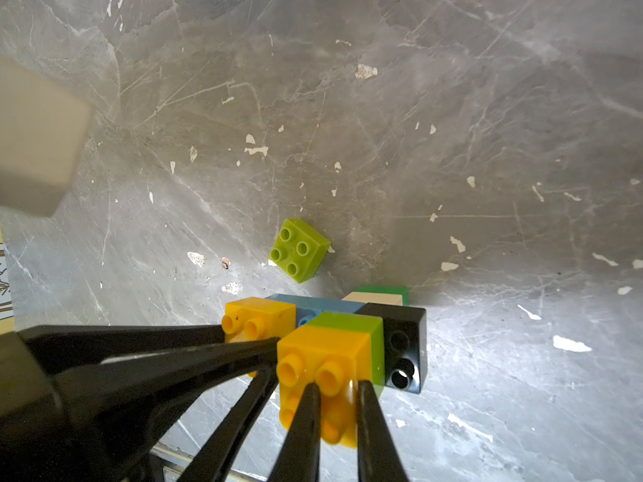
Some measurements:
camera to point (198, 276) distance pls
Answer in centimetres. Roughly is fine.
24 centimetres.

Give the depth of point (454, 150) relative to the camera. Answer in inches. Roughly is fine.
6 inches.

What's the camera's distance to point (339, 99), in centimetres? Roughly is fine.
17 centimetres.

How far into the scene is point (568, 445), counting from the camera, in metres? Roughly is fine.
0.14 metres.

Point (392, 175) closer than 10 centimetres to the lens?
No.

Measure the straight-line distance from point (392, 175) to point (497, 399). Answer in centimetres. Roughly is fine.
13 centimetres.

